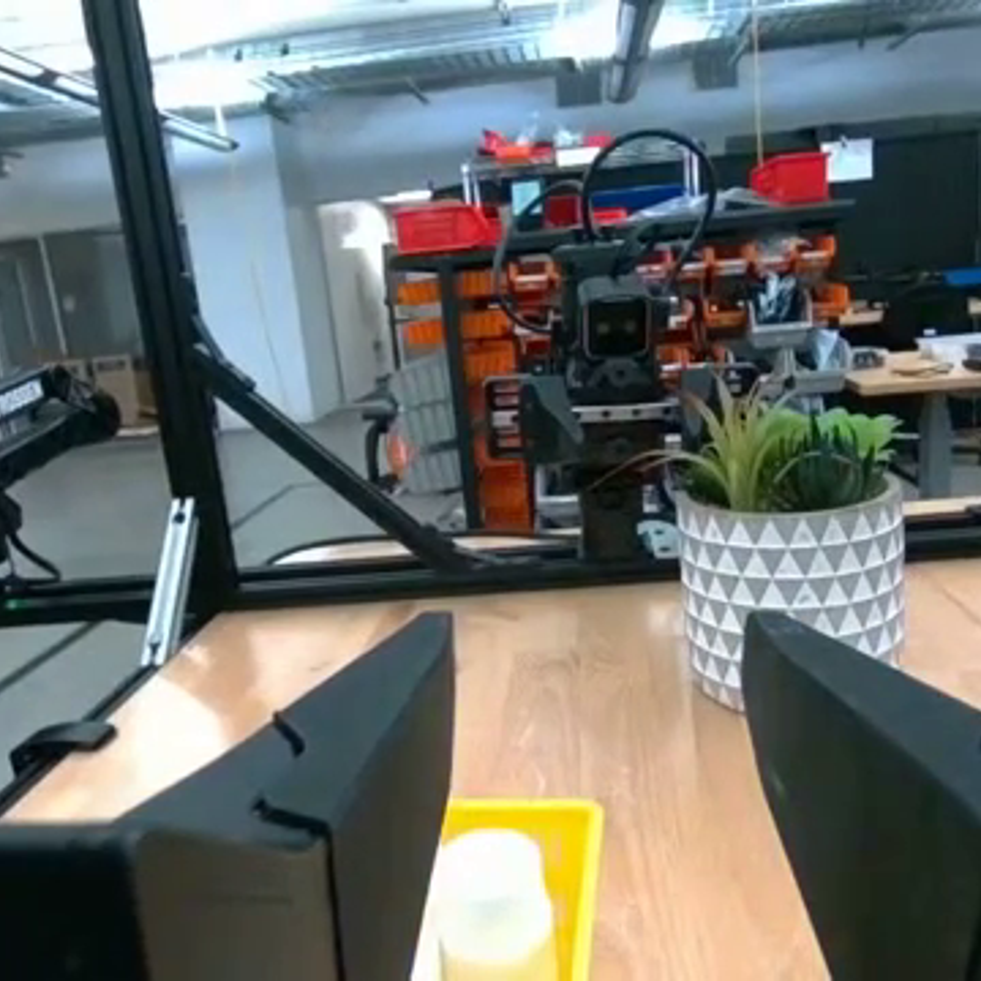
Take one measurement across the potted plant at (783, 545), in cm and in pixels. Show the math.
True size ≈ 12.1 cm
Edges: (682, 551), (902, 539)
Size in pixels = √((902 - 682)² + (551 - 539)²) = 220 px
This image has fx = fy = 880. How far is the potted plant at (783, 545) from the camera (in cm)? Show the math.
Depth = focal length × true size / size in pixels = 880 × 12.1 / 220 = 48.4 cm
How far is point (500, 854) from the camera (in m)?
0.304
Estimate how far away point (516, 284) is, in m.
2.304
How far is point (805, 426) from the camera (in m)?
0.498
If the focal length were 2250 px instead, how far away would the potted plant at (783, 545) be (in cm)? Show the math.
Depth = focal length × true size / size in pixels = 2250 × 12.1 / 220 = 123.8 cm
